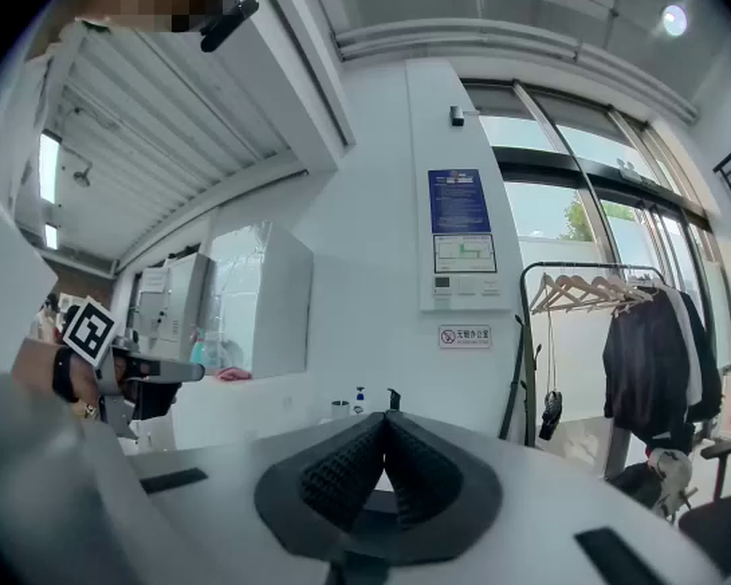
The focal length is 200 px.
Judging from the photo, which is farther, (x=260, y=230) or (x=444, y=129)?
(x=444, y=129)

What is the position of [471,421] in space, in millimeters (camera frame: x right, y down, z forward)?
(471, 586, 732)

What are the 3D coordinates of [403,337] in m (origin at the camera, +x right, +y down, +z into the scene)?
(0.178, 0.215, 0.938)

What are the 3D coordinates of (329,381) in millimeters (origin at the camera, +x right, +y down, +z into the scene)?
(-193, 455, 980)

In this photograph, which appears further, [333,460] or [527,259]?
[527,259]

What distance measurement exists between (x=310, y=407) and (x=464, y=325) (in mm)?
847

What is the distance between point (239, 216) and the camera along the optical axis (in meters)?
1.598

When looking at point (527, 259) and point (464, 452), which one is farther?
point (527, 259)

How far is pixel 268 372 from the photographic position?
2.575 feet

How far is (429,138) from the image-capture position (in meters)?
1.222

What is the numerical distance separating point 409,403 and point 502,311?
619 millimetres

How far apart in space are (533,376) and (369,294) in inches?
33.22

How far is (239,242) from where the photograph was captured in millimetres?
899

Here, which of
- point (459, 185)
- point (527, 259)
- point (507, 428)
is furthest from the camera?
point (527, 259)

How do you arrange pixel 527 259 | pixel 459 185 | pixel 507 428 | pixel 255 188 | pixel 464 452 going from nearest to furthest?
pixel 464 452 < pixel 507 428 < pixel 459 185 < pixel 527 259 < pixel 255 188

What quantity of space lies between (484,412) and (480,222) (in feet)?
3.121

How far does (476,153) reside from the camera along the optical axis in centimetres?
107.8

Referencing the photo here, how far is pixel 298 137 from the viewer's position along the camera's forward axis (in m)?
1.112

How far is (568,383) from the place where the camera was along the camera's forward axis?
2.481 ft

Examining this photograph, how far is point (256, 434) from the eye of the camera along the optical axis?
568mm

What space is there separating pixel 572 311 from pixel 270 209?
7.201 feet

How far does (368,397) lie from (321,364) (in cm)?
30.0

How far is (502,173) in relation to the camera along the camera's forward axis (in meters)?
1.362
